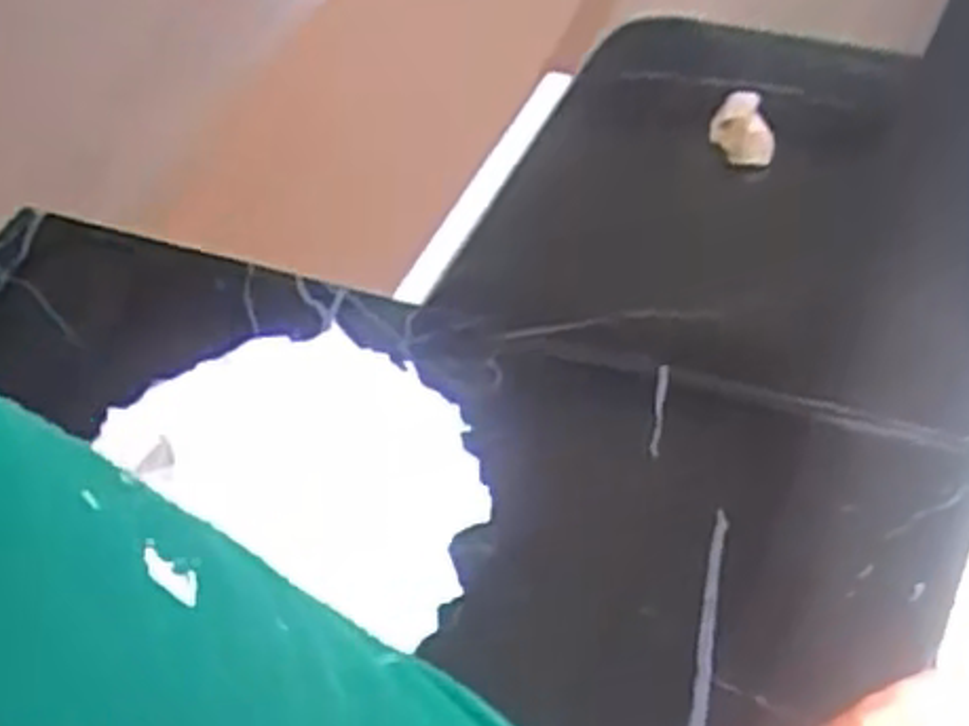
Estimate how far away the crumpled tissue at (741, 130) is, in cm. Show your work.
Edge pixels: (741, 90), (741, 168)
Real size ≈ 5.0 cm
Size in the image = 168 - 90 = 78 px
Focal length ≈ 1330 px
Distance from the camera = focal length × real size / size in the image = 1330 × 5.0 / 78 = 85.3 cm
